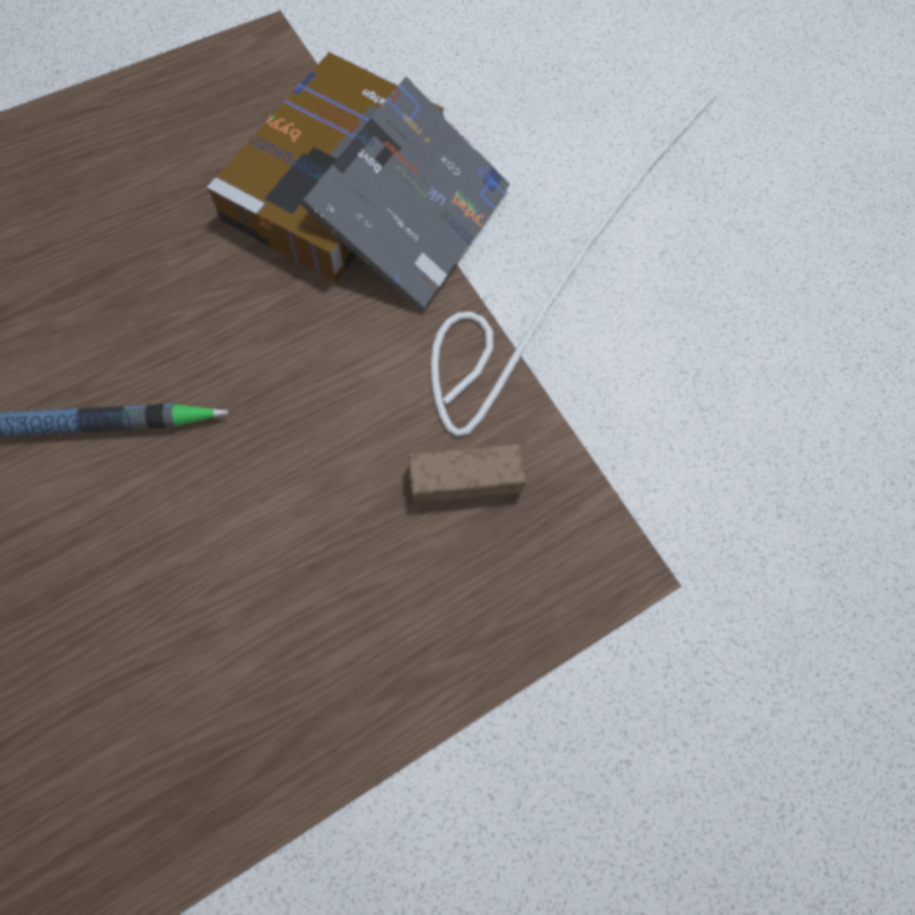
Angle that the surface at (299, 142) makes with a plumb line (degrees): 90
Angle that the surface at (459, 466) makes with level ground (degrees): 0
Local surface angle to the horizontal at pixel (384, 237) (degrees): 29
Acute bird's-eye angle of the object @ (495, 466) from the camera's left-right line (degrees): 7
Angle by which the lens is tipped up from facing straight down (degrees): 20
